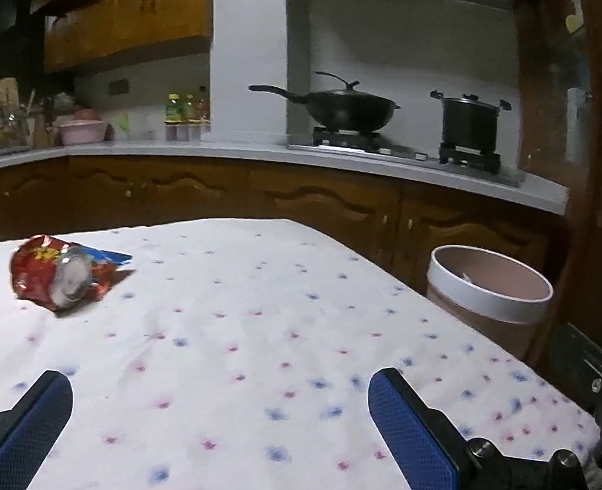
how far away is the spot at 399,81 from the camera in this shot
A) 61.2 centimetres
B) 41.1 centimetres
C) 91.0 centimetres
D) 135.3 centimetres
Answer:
D) 135.3 centimetres
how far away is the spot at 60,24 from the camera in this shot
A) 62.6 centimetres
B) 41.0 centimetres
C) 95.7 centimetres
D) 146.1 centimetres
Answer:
D) 146.1 centimetres
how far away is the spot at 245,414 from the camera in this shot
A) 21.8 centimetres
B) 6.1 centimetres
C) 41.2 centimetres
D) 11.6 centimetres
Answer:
A) 21.8 centimetres
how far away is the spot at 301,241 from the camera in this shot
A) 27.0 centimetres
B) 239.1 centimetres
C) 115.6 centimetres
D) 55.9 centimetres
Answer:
D) 55.9 centimetres
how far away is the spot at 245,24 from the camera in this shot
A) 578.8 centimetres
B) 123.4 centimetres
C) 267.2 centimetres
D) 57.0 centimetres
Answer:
B) 123.4 centimetres
